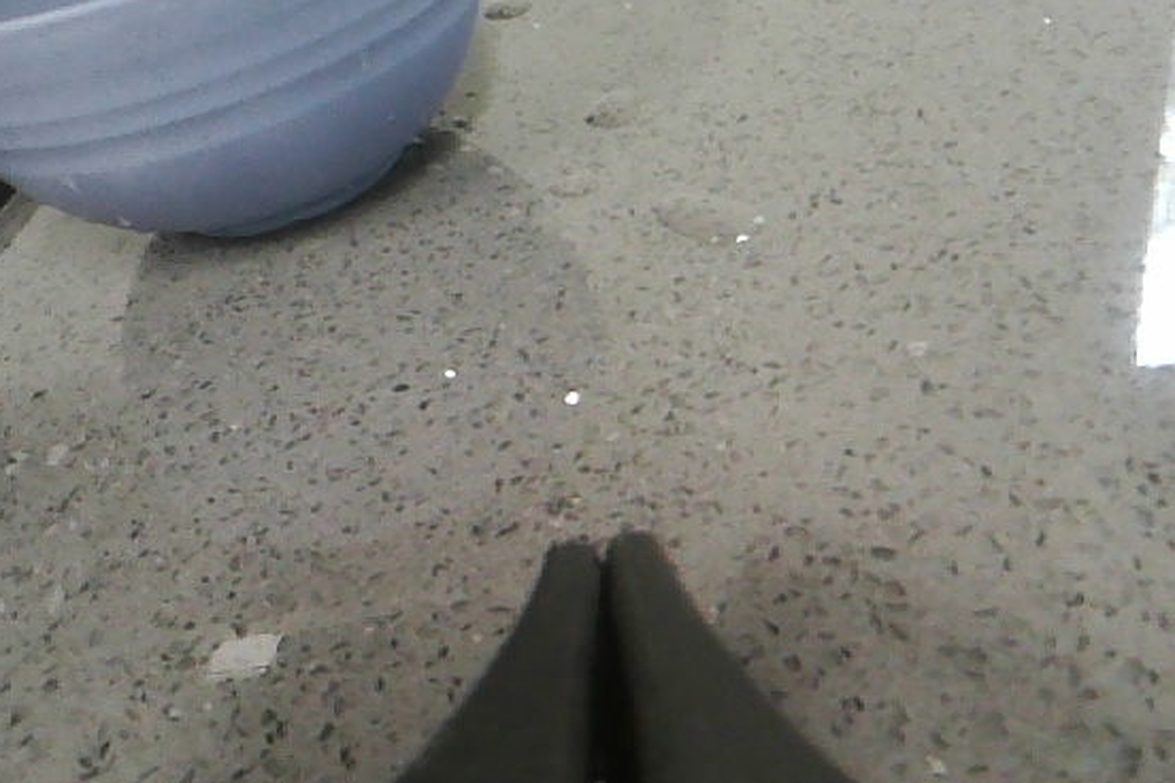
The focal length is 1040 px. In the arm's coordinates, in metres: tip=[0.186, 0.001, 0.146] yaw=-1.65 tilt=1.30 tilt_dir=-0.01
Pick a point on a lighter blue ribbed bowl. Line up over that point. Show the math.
Lighter blue ribbed bowl: pixel (205, 37)
Spot straight below the gripper: (668, 757)
Offset right in the image ~ -0.069 m
Offset up in the image ~ 0.121 m
Image right, in the arm's axes = (cos(yaw), sin(yaw)) = (cos(-1.65), sin(-1.65)) = (-0.079, -0.997)
Image up, in the arm's axes = (-sin(yaw), cos(yaw)) = (0.997, -0.079)
Move = offset right * image right + offset up * image up = -0.069 * (-0.079, -0.997) + 0.121 * (0.997, -0.079) = (0.126, 0.059) m
Goal = tip + move = (0.186, 0.001) + (0.126, 0.059) = (0.312, 0.060) m
Distance to move = sqrt(0.126**2 + 0.059**2) = 0.139 m
Lined up already (within 0.02 m)? 0.139 >= 0.02, so no
